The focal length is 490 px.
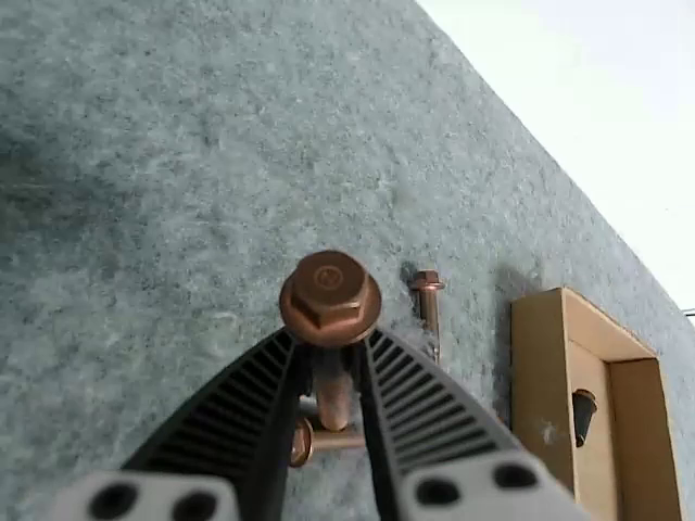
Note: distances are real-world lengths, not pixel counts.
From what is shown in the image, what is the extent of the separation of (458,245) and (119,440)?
23.2cm

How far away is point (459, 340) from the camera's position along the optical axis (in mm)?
296

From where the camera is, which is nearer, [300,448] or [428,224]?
[300,448]

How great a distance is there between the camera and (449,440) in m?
0.09

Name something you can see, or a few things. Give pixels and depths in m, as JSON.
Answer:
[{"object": "bolt", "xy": [328, 299], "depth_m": 0.106}]

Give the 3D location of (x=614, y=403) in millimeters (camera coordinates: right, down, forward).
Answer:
(220, 117, 406)

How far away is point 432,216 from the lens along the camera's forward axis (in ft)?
1.03

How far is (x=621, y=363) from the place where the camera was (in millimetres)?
415

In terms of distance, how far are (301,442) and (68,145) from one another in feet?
0.46

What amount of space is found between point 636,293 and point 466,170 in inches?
11.65

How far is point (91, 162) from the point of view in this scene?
0.592 ft

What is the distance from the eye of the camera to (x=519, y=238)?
38.5 cm

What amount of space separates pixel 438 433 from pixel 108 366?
121 mm

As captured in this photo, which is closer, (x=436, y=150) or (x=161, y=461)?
(x=161, y=461)

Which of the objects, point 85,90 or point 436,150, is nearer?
point 85,90

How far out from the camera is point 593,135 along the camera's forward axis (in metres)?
0.45

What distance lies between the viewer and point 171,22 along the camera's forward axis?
22.4 cm

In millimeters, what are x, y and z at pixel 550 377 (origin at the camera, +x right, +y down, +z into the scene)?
(124, 71, 301)
